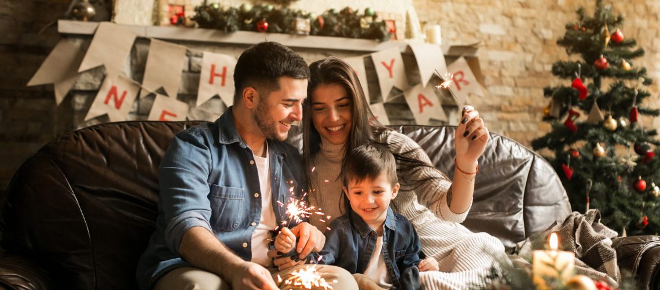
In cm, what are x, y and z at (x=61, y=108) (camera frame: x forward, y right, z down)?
(392, -181, -25)

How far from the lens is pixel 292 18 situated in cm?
369

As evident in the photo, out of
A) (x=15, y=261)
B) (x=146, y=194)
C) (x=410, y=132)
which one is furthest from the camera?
(x=410, y=132)

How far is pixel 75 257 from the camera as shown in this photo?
73.5 inches

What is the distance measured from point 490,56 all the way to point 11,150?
3602 millimetres

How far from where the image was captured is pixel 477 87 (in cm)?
405

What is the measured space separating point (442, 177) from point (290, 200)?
0.55m

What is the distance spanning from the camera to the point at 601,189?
11.7 ft

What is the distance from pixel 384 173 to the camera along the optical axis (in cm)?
180

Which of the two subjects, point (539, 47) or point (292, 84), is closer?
point (292, 84)

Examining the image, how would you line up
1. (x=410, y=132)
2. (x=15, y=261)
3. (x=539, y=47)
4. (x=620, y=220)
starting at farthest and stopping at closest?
(x=539, y=47), (x=620, y=220), (x=410, y=132), (x=15, y=261)

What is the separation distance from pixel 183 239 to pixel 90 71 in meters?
2.27

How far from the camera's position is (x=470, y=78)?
4.03 metres

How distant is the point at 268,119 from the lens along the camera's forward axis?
1.86m

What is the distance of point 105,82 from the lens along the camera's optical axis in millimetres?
3420

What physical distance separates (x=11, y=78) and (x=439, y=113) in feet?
9.40

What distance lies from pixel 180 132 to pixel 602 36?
9.71ft

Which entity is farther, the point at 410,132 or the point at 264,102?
the point at 410,132

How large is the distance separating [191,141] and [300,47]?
2108mm

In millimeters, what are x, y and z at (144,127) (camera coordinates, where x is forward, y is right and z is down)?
(2160, -688, -63)

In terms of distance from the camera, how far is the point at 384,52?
12.6 ft

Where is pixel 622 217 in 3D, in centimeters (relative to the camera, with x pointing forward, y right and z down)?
(349, 175, 43)

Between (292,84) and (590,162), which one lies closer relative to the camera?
(292,84)
